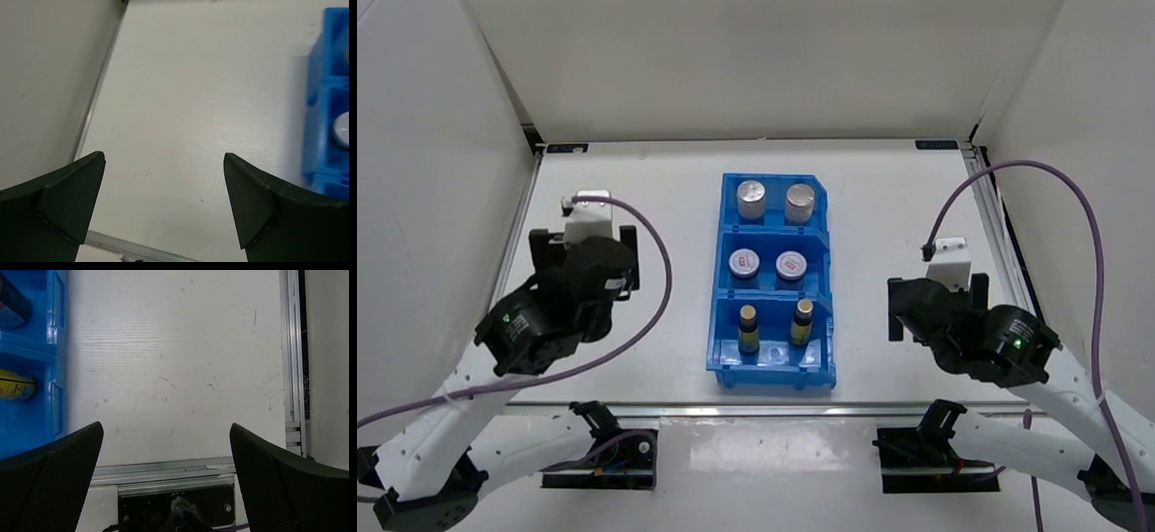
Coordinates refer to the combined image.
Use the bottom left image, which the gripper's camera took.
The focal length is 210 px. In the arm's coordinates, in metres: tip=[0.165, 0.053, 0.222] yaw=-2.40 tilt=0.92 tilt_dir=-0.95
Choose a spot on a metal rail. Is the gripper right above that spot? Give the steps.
Metal rail: pixel (291, 357)
Where the gripper would land: (151, 416)
Offset right in the image ≈ 0.285 m
Offset up in the image ≈ 0.120 m
Image right, in the arm's axes = (cos(yaw), sin(yaw)) = (cos(-2.40), sin(-2.40)) = (-0.737, -0.675)
Image up, in the arm's axes = (-sin(yaw), cos(yaw)) = (0.675, -0.737)
Move = offset right × image right + offset up × image up = 0.285 × (-0.737, -0.675) + 0.120 × (0.675, -0.737) = (-0.129, -0.281) m
Goal = tip + move = (0.165, 0.053) + (-0.129, -0.281) = (0.036, -0.228) m
Distance to move = √((-0.129)² + (-0.281)²) = 0.309 m
Lined up (within 0.02 m)? 0.309 ≥ 0.02, so no
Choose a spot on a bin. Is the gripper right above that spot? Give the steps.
Bin: pixel (33, 412)
Where the gripper would land: (151, 416)
Offset right in the image ≈ -0.183 m
Offset up in the image ≈ 0.006 m
Image right, in the arm's axes = (cos(yaw), sin(yaw)) = (cos(-2.40), sin(-2.40)) = (-0.737, -0.675)
Image up, in the arm's axes = (-sin(yaw), cos(yaw)) = (0.675, -0.737)
Move = offset right × image right + offset up × image up = -0.183 × (-0.737, -0.675) + 0.006 × (0.675, -0.737) = (0.139, 0.119) m
Goal = tip + move = (0.165, 0.053) + (0.139, 0.119) = (0.304, 0.172) m
Distance to move = √(0.139² + 0.119²) = 0.183 m
Lined up (within 0.02 m)? 0.183 ≥ 0.02, so no
